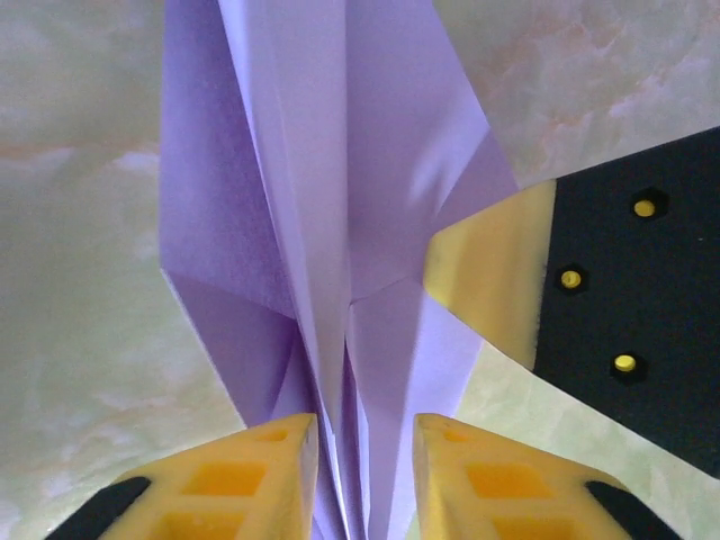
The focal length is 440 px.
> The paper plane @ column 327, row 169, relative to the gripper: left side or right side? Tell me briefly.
Left for the paper plane @ column 327, row 169.
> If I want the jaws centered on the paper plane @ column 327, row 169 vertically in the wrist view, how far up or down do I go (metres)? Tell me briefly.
A correction of 0.04 meters up.
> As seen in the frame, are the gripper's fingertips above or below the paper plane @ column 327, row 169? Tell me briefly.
In the frame, the gripper's fingertips are below the paper plane @ column 327, row 169.
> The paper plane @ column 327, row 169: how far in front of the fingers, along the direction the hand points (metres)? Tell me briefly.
Approx. 0.04 meters.
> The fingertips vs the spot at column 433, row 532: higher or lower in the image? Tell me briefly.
In the image, the fingertips appear higher than the spot at column 433, row 532.
